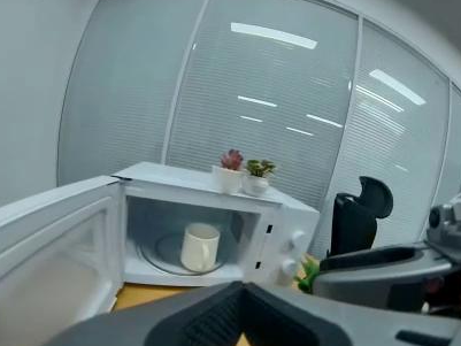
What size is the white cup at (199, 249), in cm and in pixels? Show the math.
Real size ~ 11.2 cm
Edge pixels: (196, 270), (203, 224)
Size in pixels = sqrt((203 - 196)**2 + (270 - 224)**2) = 47 px
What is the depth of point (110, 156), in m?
1.017
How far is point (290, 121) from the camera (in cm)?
100.0
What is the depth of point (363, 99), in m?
0.953
